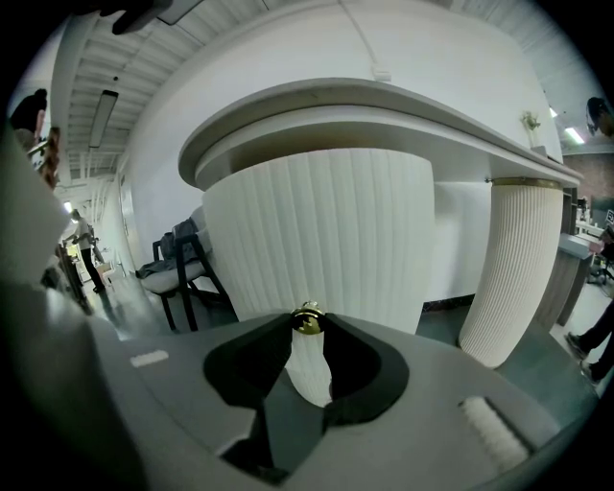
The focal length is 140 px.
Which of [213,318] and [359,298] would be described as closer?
[359,298]

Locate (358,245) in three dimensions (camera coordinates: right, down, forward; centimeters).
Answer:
(3.6, 0.3, 10.0)

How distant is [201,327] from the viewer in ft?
2.602

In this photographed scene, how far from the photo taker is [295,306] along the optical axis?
0.370ft

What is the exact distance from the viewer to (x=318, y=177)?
0.293 feet

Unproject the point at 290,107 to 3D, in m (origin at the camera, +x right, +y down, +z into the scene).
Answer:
(-0.012, -0.094, 0.079)

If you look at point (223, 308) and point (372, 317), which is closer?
point (372, 317)

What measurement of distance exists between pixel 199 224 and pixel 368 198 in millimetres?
1070

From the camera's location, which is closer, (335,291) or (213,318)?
(335,291)

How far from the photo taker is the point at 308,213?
3.78 inches

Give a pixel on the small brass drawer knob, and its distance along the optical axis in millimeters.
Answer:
(308, 318), 97 millimeters

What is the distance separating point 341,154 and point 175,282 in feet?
2.703

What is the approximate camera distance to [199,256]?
2.041 ft

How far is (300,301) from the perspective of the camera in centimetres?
11.1

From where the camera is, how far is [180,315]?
0.863 m

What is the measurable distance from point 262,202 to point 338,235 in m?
0.058

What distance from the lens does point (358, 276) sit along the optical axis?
0.104m

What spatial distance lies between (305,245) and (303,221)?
0.017m
